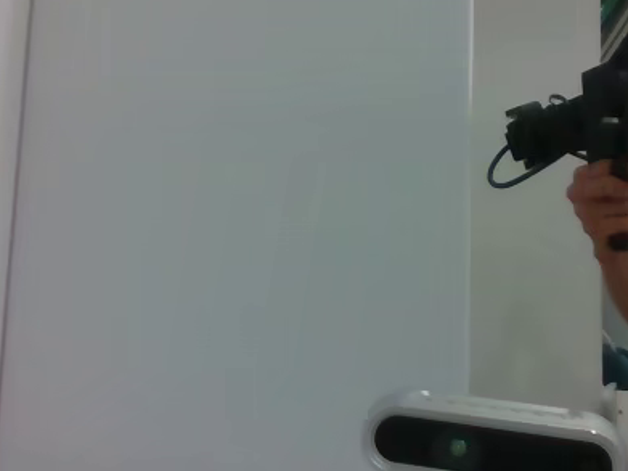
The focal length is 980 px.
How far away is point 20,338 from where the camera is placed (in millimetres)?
834

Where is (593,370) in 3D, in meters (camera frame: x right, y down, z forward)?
(0.515, 0.249, 1.785)

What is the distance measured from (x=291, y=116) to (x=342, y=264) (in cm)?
13.6

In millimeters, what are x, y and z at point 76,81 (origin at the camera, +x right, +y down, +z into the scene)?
(-204, -133, 858)

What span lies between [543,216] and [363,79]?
1073 millimetres

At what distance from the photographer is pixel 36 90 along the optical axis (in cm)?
85.9

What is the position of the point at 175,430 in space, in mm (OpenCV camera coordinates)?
(-114, 161, 817)

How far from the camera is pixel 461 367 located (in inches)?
31.84

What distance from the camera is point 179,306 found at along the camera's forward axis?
0.828 metres

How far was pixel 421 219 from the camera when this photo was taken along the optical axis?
826 millimetres

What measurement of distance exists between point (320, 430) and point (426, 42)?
344 millimetres

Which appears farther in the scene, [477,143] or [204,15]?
[477,143]

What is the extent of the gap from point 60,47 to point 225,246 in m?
0.227

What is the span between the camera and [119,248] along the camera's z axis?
0.837m

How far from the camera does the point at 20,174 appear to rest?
2.785 ft

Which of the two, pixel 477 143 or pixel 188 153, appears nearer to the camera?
pixel 188 153

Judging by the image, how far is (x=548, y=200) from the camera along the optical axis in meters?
1.844

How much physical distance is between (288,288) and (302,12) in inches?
9.54

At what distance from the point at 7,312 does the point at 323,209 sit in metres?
0.279

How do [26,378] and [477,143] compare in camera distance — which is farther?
[477,143]

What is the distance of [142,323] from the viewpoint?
0.829 metres
